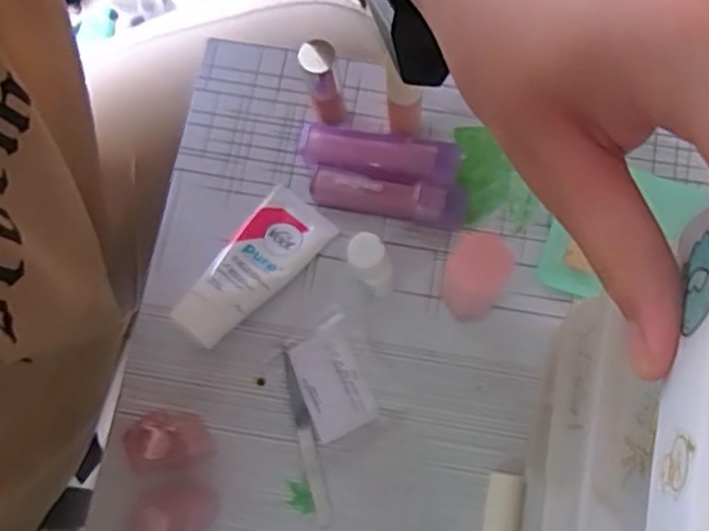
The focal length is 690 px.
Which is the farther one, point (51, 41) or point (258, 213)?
point (258, 213)

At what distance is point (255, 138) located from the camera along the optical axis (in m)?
0.418

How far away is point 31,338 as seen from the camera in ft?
1.052

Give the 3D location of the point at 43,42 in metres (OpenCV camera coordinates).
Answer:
(-0.151, -0.109, 0.355)

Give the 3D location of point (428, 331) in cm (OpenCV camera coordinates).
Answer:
(4.1, 3.7, 38.1)

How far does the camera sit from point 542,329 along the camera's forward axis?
14.76 inches

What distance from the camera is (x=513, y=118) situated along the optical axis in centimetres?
17.9

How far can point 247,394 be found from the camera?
15.00 inches

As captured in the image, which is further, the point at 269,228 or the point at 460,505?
the point at 269,228

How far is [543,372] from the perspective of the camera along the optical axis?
0.370 m

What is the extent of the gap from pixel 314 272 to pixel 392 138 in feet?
0.288

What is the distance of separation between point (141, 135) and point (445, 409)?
11.67 inches

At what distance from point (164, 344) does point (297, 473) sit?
0.335 feet

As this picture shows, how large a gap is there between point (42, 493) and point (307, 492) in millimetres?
157

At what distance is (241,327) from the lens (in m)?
0.390

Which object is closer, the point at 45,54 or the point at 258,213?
the point at 45,54

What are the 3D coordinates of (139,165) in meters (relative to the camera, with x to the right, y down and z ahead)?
(-0.151, -0.071, 0.507)

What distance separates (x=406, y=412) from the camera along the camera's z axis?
372 mm

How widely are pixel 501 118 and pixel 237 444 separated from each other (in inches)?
10.07

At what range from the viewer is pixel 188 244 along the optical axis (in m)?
0.403

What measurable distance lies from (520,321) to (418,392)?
0.227ft
